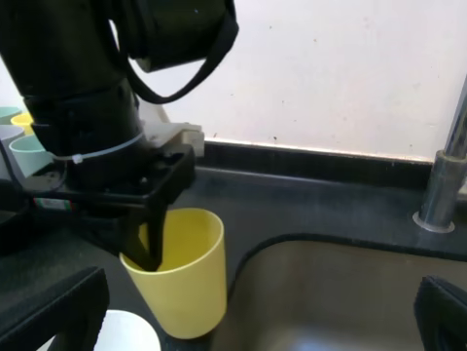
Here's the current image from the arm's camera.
Question: Would denying that the tap is to the right of the cup be a mistake?
Answer: yes

Question: Would someone who claims the tap lies left of the image centre be mistaken?
Answer: yes

Question: If they were exactly equal in size, which would fill more of the frame: the cup or the tap?
Answer: the cup

